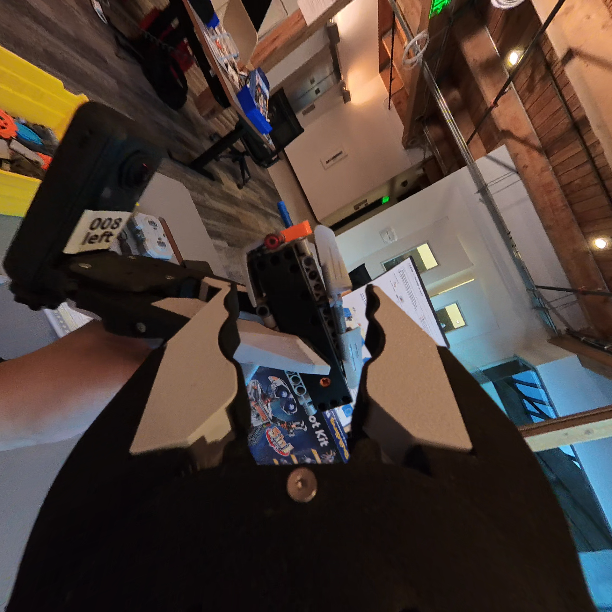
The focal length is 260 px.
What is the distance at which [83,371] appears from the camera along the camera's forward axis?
135 mm

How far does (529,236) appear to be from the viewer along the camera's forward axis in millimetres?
3858

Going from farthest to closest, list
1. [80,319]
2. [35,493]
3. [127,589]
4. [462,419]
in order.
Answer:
[80,319] > [35,493] > [462,419] > [127,589]

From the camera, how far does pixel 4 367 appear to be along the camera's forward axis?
0.435 ft

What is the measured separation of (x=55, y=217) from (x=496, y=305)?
201.35 inches

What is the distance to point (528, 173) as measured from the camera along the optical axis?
10.777 ft

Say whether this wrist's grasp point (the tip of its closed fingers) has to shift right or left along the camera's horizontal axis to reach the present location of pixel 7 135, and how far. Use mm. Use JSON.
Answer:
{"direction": "left", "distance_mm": 443}

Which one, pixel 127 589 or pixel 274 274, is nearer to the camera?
pixel 127 589

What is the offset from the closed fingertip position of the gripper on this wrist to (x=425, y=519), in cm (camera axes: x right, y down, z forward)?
(2.3, 5.1, -10.8)

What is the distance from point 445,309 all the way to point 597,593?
469.2cm

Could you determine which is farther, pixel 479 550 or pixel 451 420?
pixel 451 420

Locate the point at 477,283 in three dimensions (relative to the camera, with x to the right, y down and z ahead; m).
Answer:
(2.769, -0.369, 4.157)

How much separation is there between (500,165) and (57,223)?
5.278m

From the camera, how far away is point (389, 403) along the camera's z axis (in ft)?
0.230

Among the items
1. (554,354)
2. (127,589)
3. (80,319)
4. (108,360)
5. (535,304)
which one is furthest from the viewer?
(535,304)

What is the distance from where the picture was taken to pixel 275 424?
0.500 m

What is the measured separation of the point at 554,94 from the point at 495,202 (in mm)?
1402

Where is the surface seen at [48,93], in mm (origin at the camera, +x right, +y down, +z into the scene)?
(-415, -342, 414)

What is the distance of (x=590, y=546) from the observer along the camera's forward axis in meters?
3.770

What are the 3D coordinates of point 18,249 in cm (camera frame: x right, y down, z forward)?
(-15.7, -3.1, 14.0)

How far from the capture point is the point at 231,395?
0.072 meters

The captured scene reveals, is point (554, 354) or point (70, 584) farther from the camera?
point (554, 354)

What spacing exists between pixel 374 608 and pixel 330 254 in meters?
0.136

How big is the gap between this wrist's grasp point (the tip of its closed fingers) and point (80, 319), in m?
0.412

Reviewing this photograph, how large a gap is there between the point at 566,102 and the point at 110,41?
4.300m

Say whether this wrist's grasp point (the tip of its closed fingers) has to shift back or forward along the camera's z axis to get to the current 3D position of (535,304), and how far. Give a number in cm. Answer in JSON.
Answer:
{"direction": "forward", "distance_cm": 380.3}

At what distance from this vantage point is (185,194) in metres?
0.785
